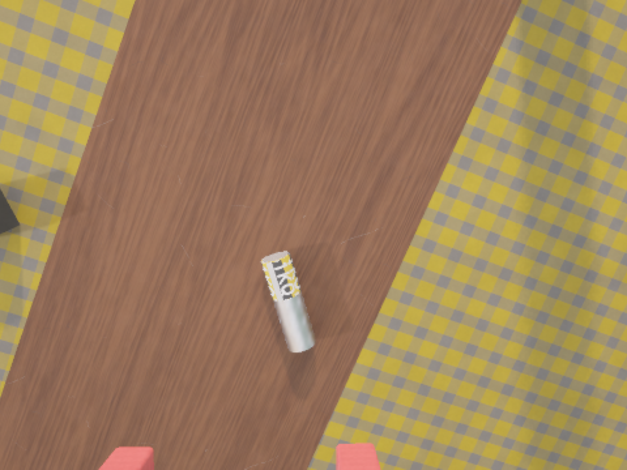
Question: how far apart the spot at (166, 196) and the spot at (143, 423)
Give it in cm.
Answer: 17.4

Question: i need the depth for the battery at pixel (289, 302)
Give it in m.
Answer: 0.381

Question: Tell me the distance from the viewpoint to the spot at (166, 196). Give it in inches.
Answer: 15.0

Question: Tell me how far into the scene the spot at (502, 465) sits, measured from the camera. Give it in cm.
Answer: 44.9

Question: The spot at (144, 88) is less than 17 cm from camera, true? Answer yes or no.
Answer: No

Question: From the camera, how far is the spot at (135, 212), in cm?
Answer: 38.1

